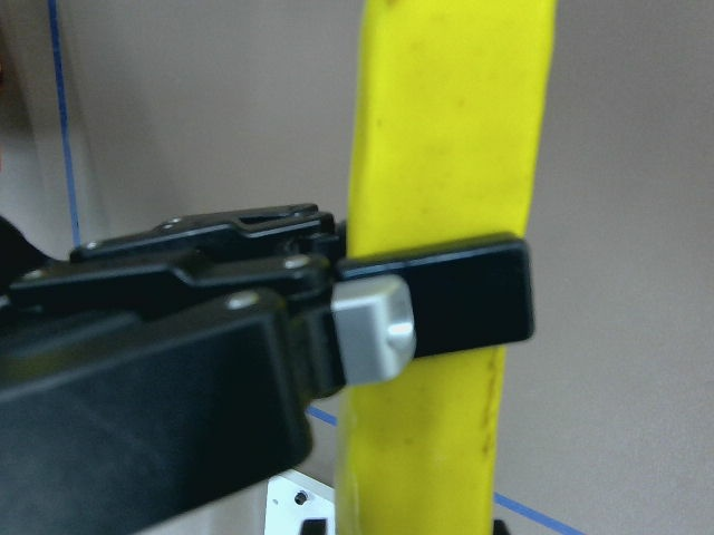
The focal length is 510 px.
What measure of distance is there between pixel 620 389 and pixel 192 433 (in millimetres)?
322

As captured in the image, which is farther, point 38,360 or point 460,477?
point 460,477

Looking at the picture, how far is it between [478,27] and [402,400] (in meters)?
0.075

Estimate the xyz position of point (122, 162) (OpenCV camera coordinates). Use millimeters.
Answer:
(-210, -93, 460)

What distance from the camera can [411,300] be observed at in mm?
92

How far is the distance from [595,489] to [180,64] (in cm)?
43.8

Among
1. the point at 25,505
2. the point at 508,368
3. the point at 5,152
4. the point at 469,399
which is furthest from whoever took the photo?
the point at 5,152

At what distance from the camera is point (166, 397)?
81 millimetres

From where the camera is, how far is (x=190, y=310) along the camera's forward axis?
0.089 meters

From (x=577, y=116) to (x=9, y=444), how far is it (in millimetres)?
294

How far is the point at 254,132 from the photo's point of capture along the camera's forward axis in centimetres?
38.5

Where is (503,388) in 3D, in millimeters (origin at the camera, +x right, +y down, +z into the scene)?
(108, 91, 380)

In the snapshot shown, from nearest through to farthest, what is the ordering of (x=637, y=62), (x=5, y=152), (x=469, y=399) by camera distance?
(x=469, y=399) → (x=637, y=62) → (x=5, y=152)

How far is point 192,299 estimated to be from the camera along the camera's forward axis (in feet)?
0.323

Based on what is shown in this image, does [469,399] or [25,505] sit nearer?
[25,505]

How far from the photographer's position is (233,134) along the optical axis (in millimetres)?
395

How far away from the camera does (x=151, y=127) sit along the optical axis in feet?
1.410

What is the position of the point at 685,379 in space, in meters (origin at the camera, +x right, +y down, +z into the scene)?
(0.199, 0.069, 0.311)

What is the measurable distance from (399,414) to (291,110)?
0.965 ft

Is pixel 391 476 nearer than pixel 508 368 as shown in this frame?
Yes

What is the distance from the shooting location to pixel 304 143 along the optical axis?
0.370 metres

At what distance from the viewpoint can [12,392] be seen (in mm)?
78

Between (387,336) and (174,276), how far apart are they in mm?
46
